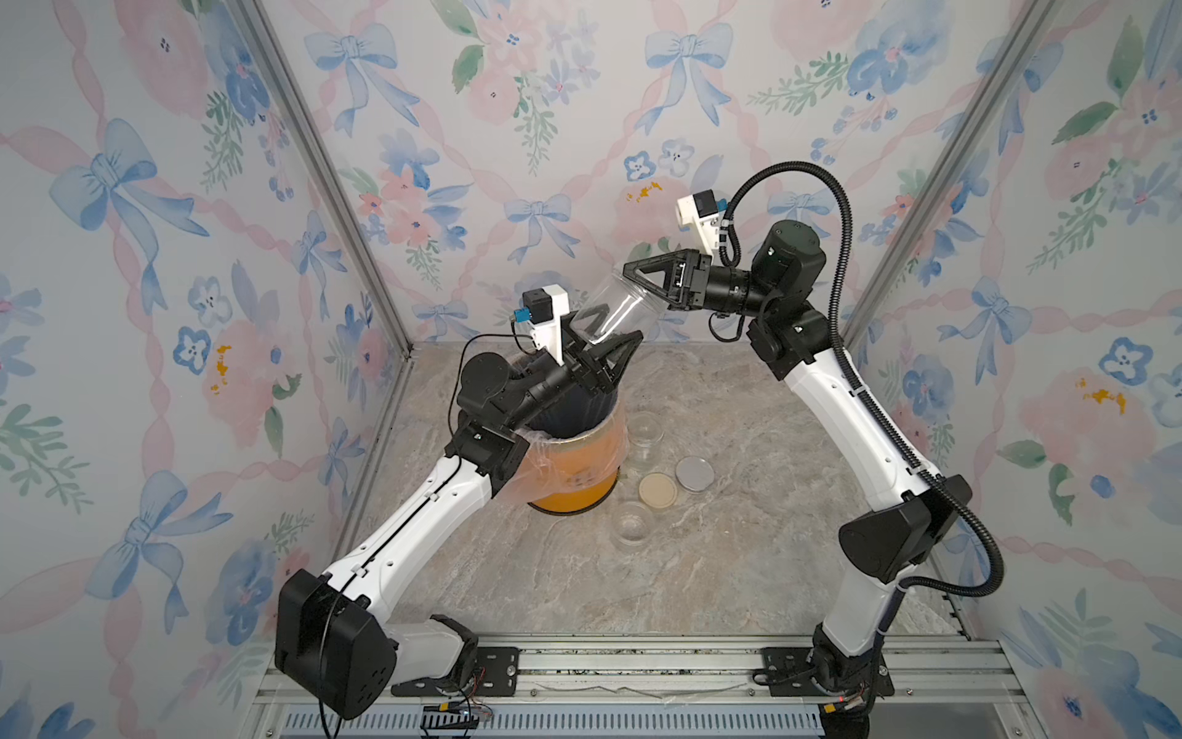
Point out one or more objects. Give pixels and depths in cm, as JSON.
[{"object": "grey metal jar lid", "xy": [692, 473], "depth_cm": 99.2}, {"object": "glass jar with tea leaves", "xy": [644, 429], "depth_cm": 93.7}, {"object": "beige jar lid", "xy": [656, 490], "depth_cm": 95.8}, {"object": "orange trash bin", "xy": [582, 475], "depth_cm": 82.2}, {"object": "aluminium frame rail", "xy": [560, 686], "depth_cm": 75.0}]
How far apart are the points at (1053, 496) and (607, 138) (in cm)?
94.3
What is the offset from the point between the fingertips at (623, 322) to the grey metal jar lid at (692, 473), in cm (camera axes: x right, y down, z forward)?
16.9, 26.8, 38.2
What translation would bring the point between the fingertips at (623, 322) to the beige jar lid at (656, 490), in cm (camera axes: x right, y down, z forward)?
8.8, 29.6, 34.8
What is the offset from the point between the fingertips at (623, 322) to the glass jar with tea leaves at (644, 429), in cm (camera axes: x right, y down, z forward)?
6.2, 16.8, 32.7
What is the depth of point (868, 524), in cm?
49.4
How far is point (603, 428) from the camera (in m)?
0.75
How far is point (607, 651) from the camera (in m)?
0.79
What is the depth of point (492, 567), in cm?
86.8
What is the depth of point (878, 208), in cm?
97.5
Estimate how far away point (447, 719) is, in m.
0.74
